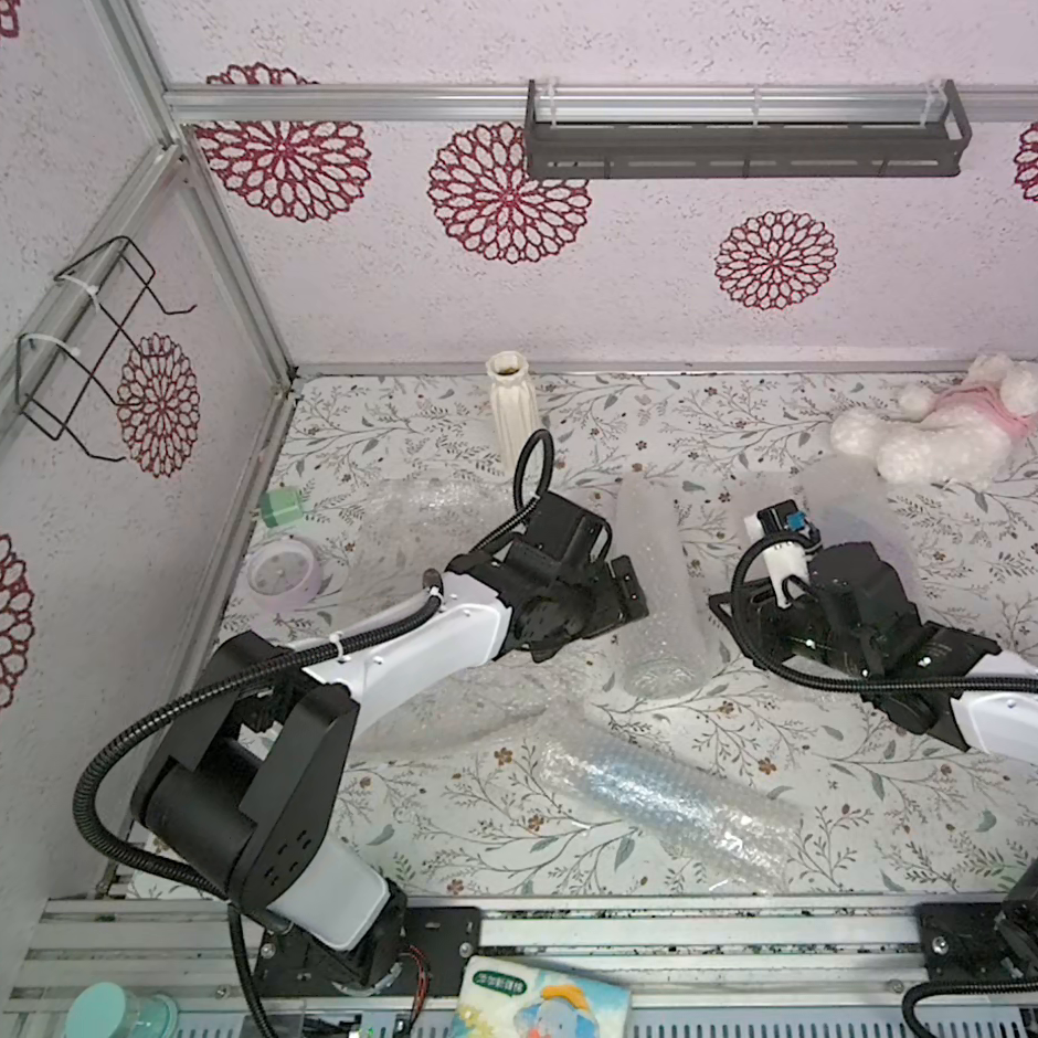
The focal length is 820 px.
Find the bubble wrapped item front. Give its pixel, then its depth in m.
(741, 841), 0.779 m
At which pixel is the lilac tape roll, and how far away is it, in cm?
(286, 576), 98.4 cm
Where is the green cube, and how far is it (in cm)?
(282, 508), 106.5 cm
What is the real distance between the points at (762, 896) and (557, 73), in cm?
88.5
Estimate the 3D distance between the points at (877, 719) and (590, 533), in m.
0.409
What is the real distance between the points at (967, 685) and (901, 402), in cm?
64.1
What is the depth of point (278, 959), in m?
0.742
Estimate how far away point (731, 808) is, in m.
0.790
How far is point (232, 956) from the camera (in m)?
0.708
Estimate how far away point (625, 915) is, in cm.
78.7
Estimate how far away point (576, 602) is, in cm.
77.9
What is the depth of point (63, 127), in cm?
80.6
